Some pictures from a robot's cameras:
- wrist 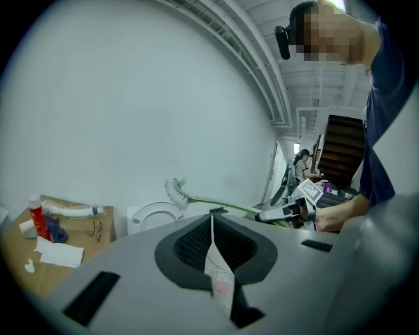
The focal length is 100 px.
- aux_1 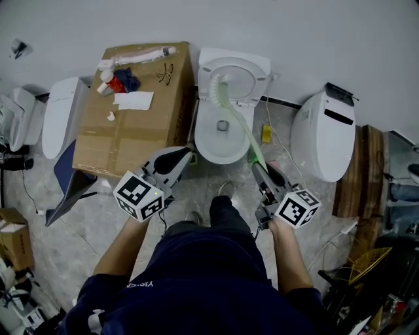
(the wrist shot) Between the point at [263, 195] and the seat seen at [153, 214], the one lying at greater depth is the point at [263, 195].
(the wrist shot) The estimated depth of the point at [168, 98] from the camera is 0.63 metres.
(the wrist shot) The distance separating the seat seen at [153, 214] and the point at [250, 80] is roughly 2.20 metres.
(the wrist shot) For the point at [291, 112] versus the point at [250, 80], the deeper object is the point at [291, 112].
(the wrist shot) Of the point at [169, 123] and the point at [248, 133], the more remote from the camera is the point at [248, 133].
